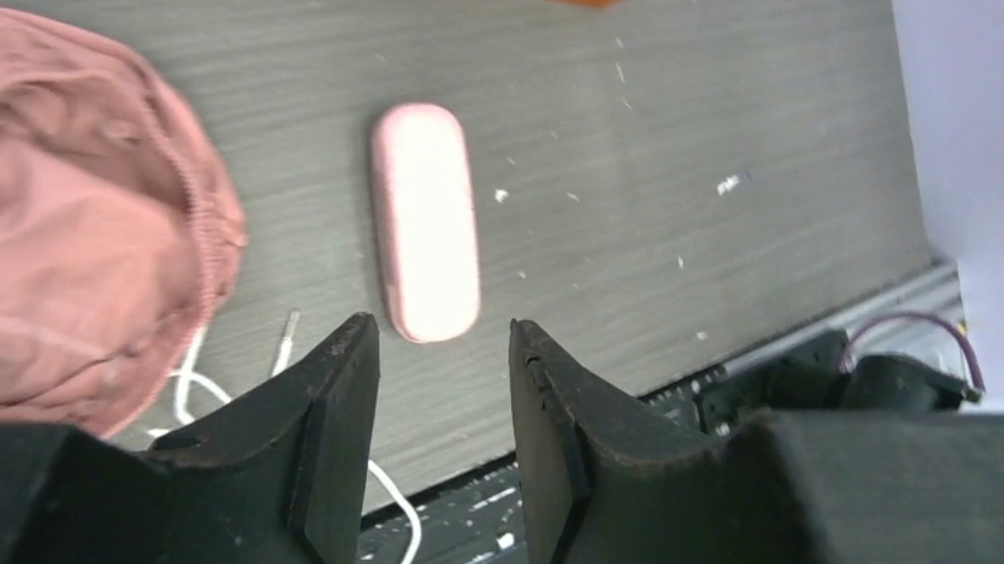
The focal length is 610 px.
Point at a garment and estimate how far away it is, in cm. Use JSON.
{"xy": [21, 254], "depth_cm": 32.9}
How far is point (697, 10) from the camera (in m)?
0.542
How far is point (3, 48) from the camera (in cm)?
32.3
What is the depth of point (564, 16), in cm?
48.7
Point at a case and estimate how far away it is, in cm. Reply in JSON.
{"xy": [425, 224], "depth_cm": 40.1}
